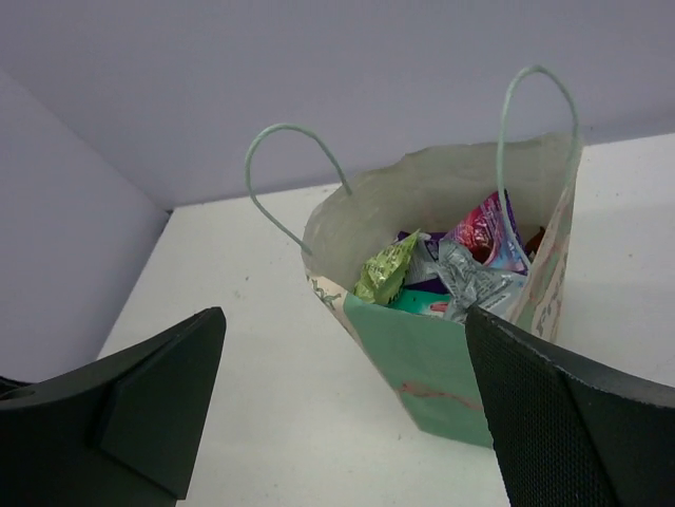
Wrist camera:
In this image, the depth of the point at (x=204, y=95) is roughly 699 millimetres.
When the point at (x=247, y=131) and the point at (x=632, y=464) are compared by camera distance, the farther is the point at (x=247, y=131).
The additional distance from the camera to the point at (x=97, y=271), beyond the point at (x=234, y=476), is 326 millimetres.
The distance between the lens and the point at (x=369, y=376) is 545 millimetres.
